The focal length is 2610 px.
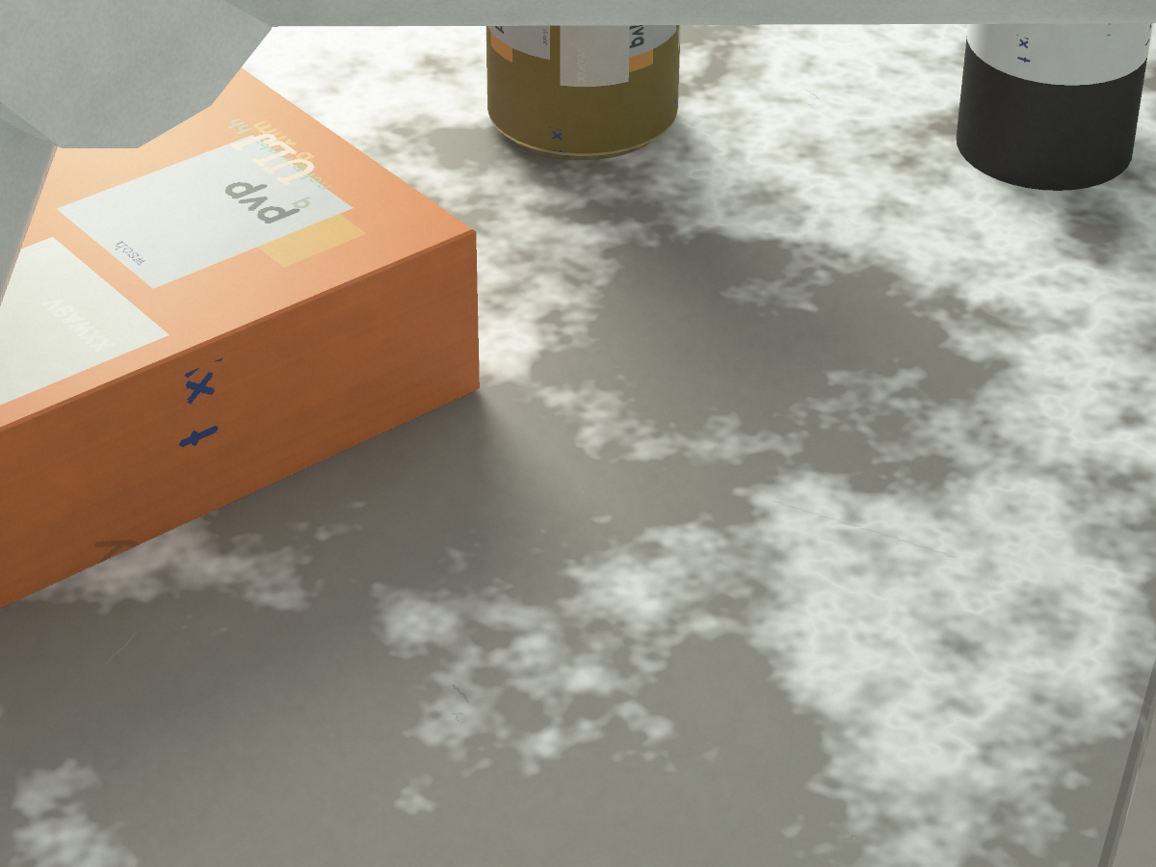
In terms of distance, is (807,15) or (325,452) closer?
(807,15)

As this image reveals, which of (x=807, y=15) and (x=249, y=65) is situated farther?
(x=249, y=65)

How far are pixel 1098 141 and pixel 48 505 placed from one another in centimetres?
37.4

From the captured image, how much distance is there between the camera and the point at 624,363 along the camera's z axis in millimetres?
788

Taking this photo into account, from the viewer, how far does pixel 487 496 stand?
736 millimetres

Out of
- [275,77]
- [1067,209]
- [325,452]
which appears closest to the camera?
[325,452]

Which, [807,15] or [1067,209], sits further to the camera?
[1067,209]

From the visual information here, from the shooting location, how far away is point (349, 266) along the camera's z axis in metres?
0.73

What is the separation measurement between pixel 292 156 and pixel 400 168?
0.11m

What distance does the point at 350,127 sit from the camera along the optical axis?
0.90 m

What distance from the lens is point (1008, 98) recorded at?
85.5cm

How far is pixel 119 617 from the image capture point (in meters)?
0.69

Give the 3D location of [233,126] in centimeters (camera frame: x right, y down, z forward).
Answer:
(-10.4, -9.3, 78.8)

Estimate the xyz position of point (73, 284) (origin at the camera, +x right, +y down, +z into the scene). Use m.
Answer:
(-0.139, -0.041, 0.719)

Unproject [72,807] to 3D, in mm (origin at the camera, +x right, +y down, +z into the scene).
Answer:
(-124, 92, 637)

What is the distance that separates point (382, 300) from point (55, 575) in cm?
11.8

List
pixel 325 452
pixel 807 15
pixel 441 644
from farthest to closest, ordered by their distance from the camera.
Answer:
pixel 325 452 > pixel 441 644 > pixel 807 15

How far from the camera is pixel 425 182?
87.1 cm

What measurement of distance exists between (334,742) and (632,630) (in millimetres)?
87

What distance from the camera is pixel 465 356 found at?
76.6cm

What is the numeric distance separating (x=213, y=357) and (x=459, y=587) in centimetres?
9.0

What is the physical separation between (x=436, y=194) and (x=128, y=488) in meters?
0.20

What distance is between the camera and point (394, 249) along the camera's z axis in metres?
0.73
